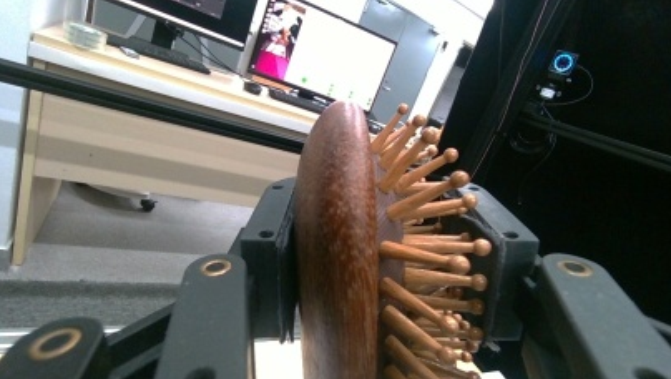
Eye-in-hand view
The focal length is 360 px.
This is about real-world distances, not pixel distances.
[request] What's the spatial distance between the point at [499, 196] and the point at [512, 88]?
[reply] around 41.3 cm
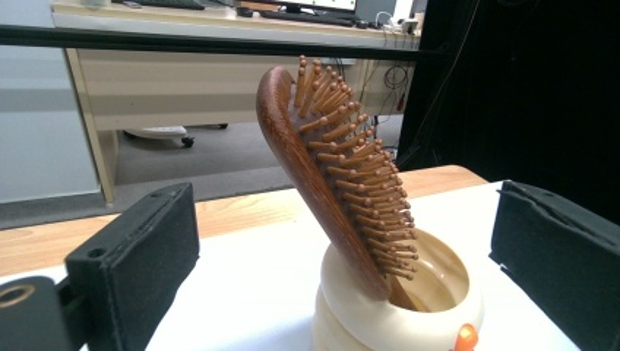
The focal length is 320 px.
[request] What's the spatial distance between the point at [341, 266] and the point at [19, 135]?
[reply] around 134.7 cm
